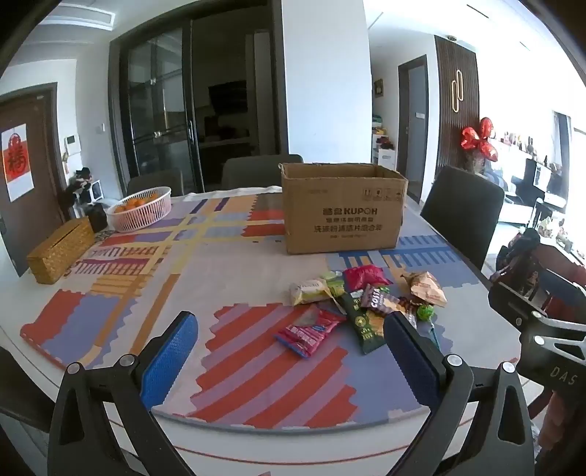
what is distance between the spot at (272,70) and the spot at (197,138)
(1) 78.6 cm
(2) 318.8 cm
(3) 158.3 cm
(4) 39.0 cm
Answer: 1
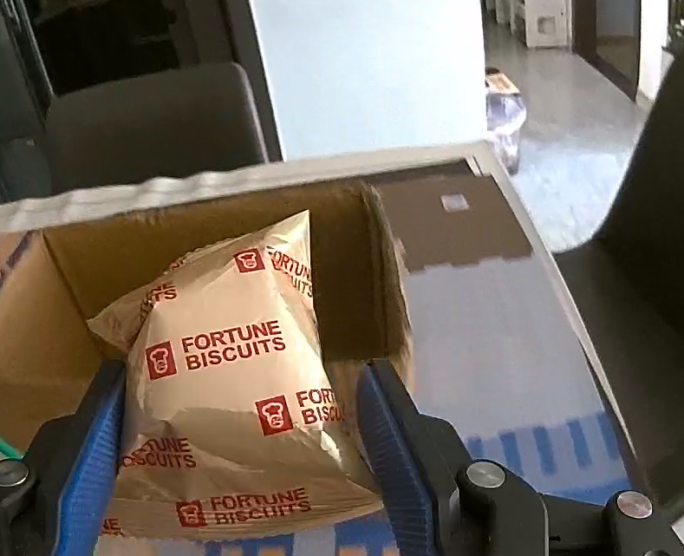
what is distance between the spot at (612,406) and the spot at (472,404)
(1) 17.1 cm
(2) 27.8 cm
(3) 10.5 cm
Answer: 3
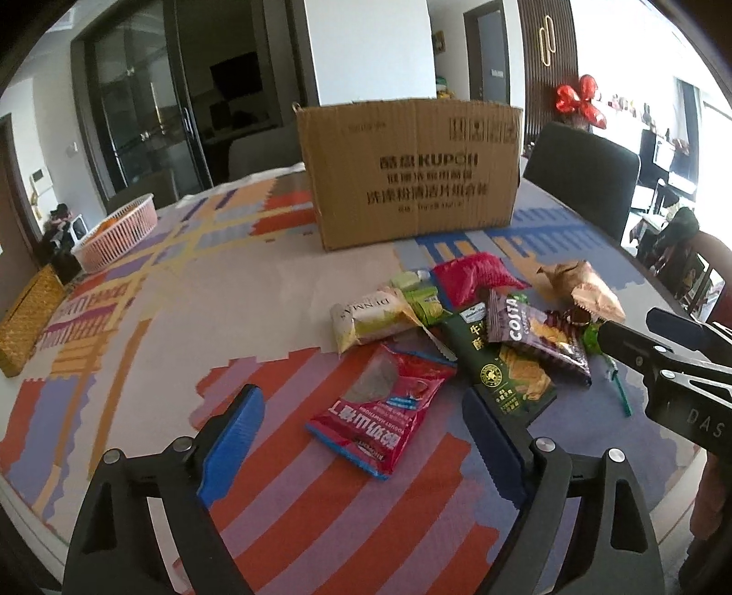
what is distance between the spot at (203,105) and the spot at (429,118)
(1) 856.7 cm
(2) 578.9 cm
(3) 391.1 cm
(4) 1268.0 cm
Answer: 3
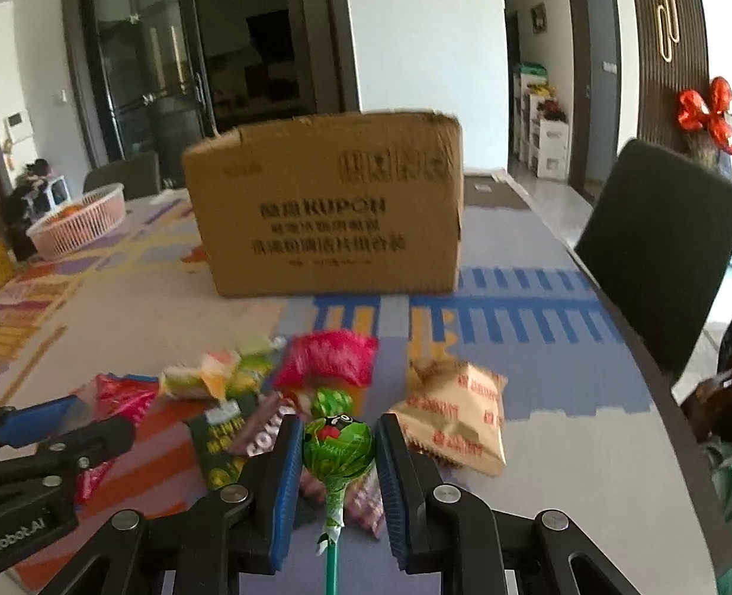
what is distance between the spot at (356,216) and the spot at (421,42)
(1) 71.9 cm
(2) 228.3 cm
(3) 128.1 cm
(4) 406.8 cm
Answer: 3
